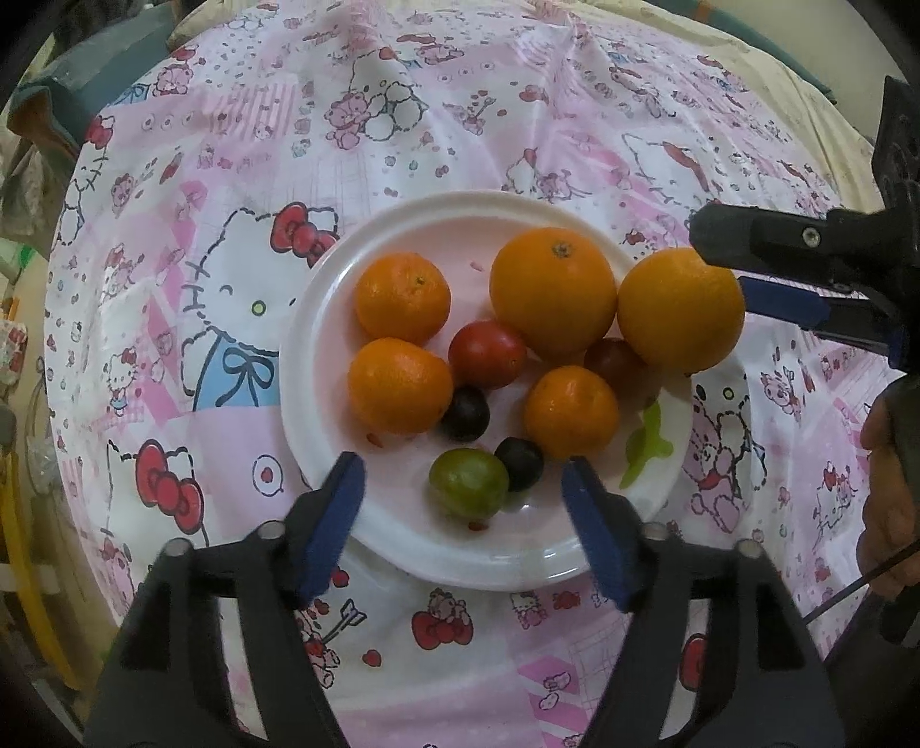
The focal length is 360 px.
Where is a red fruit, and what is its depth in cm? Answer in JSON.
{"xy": [487, 354], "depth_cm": 14.5}
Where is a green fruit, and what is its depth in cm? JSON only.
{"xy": [467, 479], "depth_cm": 13.1}
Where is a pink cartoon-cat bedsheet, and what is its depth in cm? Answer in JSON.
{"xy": [298, 118], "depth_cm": 22.0}
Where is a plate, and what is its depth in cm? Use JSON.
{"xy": [528, 546], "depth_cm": 13.1}
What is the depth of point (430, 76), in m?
0.256
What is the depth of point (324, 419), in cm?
14.0
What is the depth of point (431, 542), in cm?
12.6
